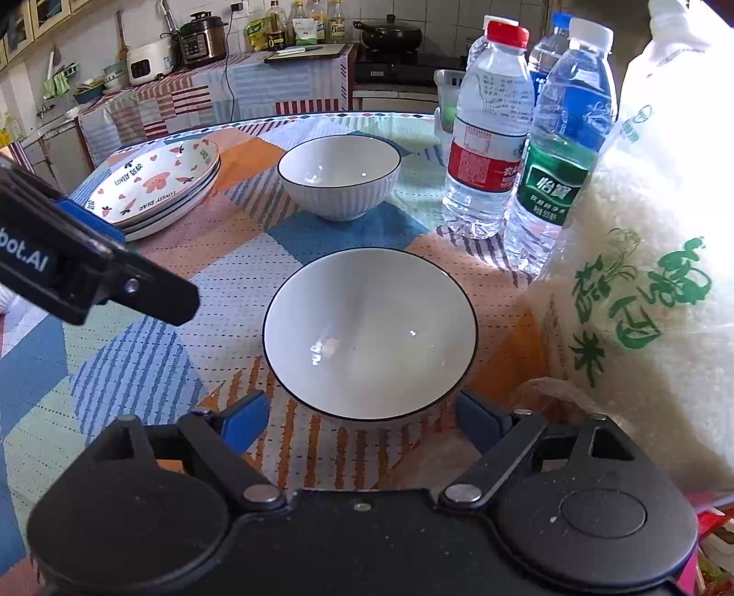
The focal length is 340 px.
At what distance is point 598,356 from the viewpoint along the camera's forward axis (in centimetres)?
12.8

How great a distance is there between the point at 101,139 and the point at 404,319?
1.79 meters

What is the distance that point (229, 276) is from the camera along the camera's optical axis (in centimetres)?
29.6

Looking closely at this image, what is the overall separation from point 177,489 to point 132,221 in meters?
0.34

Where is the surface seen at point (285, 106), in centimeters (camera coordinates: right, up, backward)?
(-29.7, 82.7, -112.5)

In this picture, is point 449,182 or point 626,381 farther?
point 449,182

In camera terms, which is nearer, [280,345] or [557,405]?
[557,405]

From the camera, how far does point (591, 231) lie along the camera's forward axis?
0.14 meters

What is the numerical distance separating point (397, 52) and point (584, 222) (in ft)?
4.64

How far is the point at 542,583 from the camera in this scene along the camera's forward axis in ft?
0.11

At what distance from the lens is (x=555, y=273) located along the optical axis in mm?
186

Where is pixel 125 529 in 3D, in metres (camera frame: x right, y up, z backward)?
(-0.040, -0.035, -0.039)

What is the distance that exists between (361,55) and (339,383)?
1450mm

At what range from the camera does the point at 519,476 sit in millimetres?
63

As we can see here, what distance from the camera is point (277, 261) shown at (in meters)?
0.31

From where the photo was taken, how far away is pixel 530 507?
49 mm

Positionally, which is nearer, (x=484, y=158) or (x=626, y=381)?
(x=626, y=381)

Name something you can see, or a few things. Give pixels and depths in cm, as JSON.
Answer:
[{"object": "rice bag", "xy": [642, 275], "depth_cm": 11.1}, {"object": "tabletop", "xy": [220, 257], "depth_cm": 31.2}]
